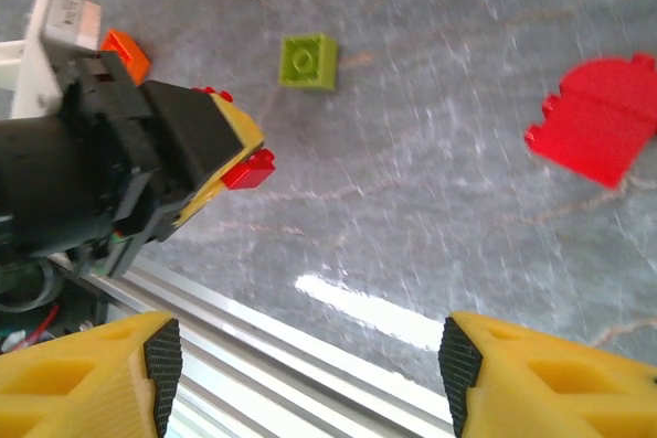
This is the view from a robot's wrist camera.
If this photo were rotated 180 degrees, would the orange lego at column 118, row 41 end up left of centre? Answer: no
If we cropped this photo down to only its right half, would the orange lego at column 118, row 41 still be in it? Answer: no
